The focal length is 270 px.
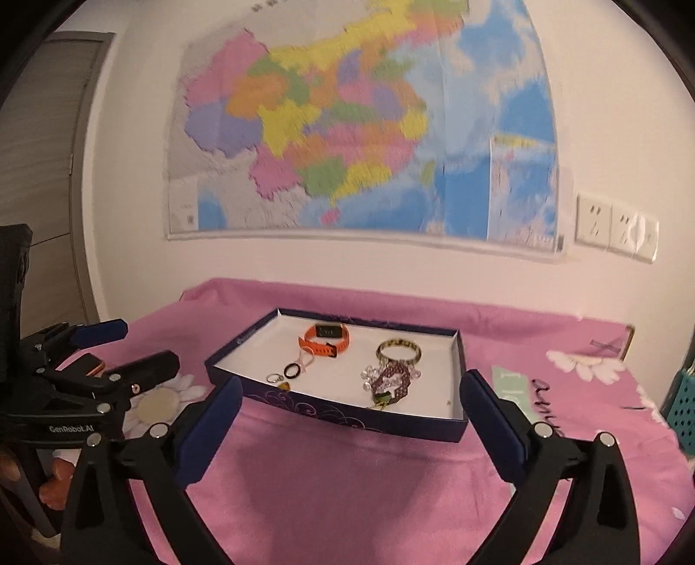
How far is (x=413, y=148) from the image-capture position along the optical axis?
0.382 meters

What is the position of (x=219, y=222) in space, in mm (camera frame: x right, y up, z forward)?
(-301, 181, 548)

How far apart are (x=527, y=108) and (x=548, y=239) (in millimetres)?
240

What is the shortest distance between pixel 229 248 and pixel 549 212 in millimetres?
656

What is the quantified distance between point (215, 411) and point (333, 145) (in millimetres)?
463

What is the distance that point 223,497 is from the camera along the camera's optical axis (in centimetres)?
15.4

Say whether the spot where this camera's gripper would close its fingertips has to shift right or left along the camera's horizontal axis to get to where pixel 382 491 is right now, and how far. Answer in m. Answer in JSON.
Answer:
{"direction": "right", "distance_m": 0.025}

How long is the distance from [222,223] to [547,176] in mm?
666

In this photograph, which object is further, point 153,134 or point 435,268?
point 153,134

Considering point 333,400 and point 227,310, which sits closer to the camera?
point 333,400

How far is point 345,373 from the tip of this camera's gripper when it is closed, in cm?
20.4

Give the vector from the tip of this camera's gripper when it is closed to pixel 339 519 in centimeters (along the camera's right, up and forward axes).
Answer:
(-0.8, -12.5, 1.9)

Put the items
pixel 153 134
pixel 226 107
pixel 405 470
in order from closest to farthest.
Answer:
pixel 405 470
pixel 226 107
pixel 153 134

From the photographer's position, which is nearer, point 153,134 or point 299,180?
point 299,180

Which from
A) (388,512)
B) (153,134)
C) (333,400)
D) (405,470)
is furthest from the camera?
(153,134)

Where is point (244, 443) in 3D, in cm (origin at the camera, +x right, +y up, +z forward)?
(-10.0, -13.6, 21.5)

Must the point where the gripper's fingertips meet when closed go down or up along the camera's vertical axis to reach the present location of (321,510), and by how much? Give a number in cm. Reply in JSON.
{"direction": "down", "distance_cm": 12.3}

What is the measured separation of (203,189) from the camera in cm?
53.3

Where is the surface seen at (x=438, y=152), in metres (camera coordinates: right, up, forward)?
(0.147, 0.245, 0.373)

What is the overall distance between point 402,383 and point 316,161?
39.7 cm

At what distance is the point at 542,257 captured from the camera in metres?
0.373

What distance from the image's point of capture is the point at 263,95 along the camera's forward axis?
414mm

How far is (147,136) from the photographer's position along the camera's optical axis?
1.764 ft

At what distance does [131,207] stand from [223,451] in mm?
897

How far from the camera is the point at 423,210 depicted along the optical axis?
0.416 metres

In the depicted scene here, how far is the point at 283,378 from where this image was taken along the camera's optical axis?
0.314 metres

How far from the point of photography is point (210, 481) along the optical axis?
6.53 inches
